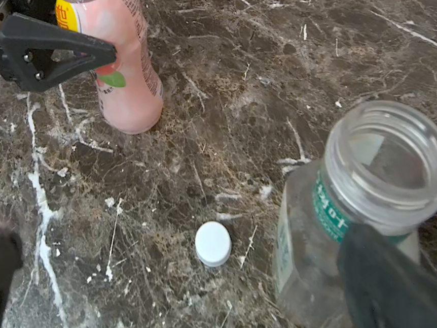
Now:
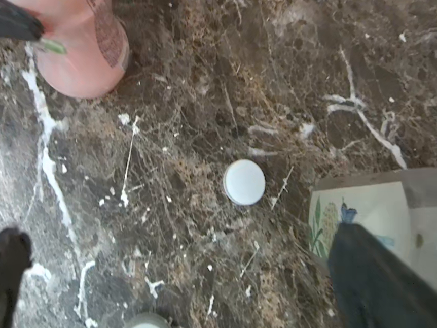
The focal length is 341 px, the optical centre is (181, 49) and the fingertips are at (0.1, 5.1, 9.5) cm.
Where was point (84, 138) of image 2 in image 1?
[76, 223]
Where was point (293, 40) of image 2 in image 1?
[247, 118]
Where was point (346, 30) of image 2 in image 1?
[290, 104]
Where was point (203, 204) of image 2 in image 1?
[179, 270]
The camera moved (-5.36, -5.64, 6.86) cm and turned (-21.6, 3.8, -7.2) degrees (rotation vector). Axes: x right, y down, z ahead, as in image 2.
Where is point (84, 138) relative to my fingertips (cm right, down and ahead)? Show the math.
Match in image 1: (76, 223)
Lens distortion: small, but non-square pixels can throw off triangulation
Depth ≈ 27.5 cm
Right of the camera ≈ -7.8 cm
Down from the camera ≈ 6.7 cm
Offset = (right, down, depth) - fingertips = (-7.8, 6.7, 27.5) - (0.1, 5.1, 9.5) = (-7.9, 1.6, 18.0) cm
Between the fingers? no
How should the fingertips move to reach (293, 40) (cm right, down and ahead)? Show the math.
Match in image 1: (247, 118)
Lens distortion: small
With the camera's turn undone = (247, 118) rotated by (21.6, -3.8, 7.2) degrees = (222, -6)
Parallax in x = 222 - 293 = -71 px
Pixels from centre = 222 - 181 = 41 px
Depth = (focal length · move right - pixels from centre · move ahead) / parallax = (341 · (-5.36) - 41 · 6.86) / (-71) = (-1827.76 - 281.26) / (-71) = -2109.02 / (-71) = 29.7 cm
Right of the camera = (x - centre x) · depth / focal length = (293 - 181) · 29.7 / 341 = 9.8 cm
Down from the camera = (y - centre y) · depth / focal length = (40 - 49) · 29.7 / 341 = -0.8 cm
Offset = (right, down, depth) - fingertips = (9.8, -0.8, 29.7) - (0.1, 5.1, 9.5) = (9.7, -5.9, 20.2) cm
Between the fingers? no
